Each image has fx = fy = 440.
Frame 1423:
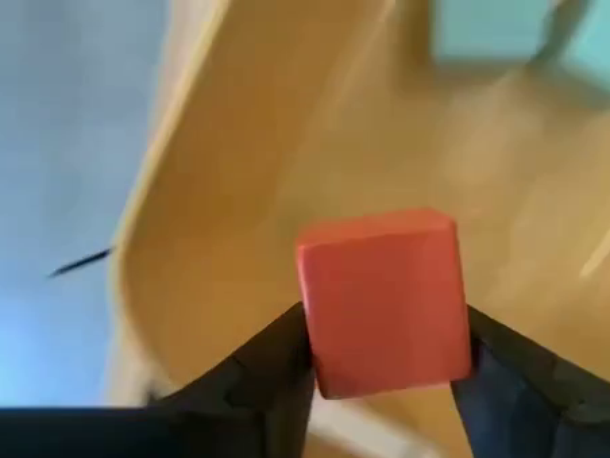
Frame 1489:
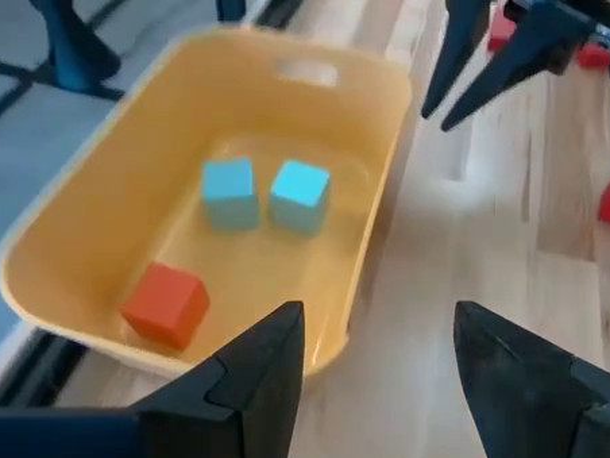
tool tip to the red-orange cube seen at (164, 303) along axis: 10.0 cm.
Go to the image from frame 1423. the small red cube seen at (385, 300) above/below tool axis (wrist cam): Up 1.9 cm.
